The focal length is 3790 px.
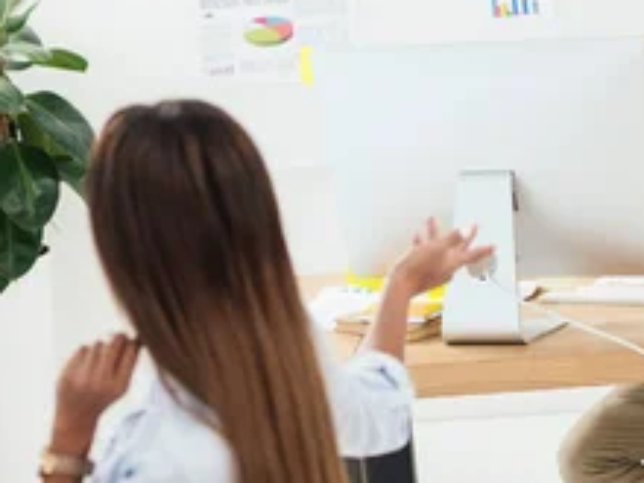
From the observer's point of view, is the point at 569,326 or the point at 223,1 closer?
the point at 569,326

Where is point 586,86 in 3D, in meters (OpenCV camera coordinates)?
(0.41, -0.24, 5.82)

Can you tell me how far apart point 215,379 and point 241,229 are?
14 centimetres

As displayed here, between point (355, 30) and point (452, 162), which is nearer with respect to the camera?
point (452, 162)

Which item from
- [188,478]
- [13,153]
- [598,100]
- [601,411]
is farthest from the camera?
[13,153]

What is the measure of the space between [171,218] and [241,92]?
5.90 m

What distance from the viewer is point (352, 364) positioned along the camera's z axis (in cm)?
406

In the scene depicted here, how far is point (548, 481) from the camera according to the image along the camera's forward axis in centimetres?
885

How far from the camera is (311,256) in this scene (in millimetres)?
9619

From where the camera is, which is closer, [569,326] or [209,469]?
[209,469]

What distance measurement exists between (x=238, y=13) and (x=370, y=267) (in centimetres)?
314

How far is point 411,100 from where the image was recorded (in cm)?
592

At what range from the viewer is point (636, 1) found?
29.8ft

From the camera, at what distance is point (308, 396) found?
11.5 feet

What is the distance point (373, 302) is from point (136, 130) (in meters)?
2.99

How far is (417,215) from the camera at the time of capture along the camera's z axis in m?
6.05

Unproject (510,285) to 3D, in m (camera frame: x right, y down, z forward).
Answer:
(0.30, 0.07, 5.97)

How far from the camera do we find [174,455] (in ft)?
11.3

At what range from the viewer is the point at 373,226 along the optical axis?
20.0 feet

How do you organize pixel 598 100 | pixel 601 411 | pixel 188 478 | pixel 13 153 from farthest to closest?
pixel 13 153 → pixel 601 411 → pixel 598 100 → pixel 188 478

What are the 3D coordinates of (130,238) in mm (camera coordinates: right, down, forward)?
(-174, -3, 3452)

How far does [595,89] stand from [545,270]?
1.47ft

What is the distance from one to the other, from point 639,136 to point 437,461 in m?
3.51
